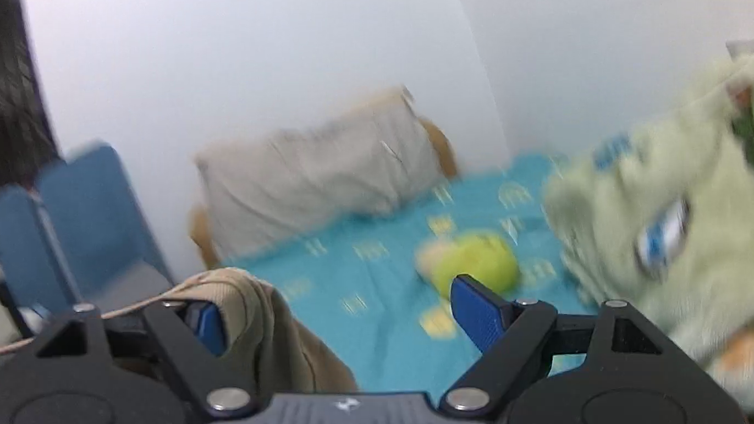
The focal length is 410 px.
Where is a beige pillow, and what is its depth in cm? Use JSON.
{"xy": [320, 178], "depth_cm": 110.9}
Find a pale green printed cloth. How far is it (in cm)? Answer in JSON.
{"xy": [672, 229], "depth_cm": 27.1}
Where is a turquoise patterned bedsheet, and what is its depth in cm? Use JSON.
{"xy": [375, 284], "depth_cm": 75.2}
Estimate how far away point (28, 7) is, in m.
1.11
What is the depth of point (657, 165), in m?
0.32
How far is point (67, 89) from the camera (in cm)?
119.1
